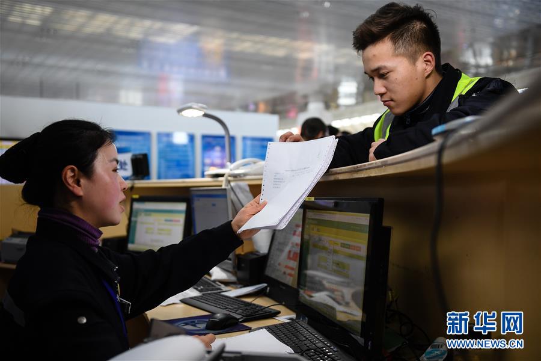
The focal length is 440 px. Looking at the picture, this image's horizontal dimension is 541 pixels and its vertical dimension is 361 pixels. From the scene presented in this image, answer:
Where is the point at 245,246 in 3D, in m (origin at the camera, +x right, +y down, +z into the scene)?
(-0.13, 0.35, 2.39)

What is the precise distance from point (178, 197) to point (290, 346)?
158 cm

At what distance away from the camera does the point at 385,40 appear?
124 cm

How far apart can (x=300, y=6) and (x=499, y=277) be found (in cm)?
557

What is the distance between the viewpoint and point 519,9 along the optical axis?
6.17 m

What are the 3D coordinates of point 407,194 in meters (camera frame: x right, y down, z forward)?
(0.43, 0.04, 1.39)

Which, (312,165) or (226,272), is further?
(226,272)

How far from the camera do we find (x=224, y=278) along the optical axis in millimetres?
2213

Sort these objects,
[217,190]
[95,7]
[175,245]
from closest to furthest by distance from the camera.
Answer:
[175,245]
[217,190]
[95,7]

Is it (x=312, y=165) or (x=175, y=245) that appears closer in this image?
(x=312, y=165)

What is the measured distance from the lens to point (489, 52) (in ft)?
26.4

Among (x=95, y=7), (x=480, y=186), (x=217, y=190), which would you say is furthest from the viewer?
(x=95, y=7)

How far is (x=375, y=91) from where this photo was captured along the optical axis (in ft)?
4.24

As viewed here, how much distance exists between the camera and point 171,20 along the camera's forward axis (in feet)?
20.9

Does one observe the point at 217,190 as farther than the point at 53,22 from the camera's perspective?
No

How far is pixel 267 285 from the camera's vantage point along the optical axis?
1875mm

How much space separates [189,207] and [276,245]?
824mm

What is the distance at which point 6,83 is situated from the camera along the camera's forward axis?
34.7 feet

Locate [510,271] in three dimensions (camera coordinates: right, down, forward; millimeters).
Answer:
(565, 215, 1047)

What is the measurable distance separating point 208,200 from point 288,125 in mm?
12498

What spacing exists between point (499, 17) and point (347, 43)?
2.30 m

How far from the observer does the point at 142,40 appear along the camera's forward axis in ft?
23.9

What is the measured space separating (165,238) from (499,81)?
6.53 feet
